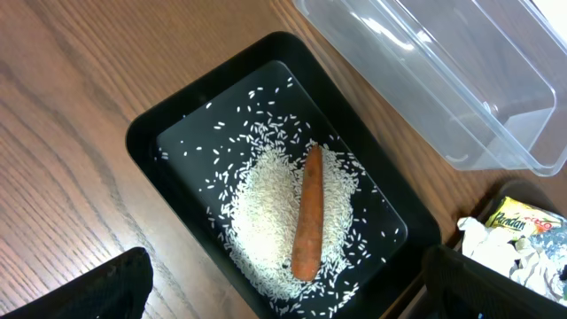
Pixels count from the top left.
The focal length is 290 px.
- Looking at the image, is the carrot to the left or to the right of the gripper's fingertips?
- Right
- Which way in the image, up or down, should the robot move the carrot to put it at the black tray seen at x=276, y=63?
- Up
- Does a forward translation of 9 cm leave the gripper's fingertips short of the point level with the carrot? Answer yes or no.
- Yes
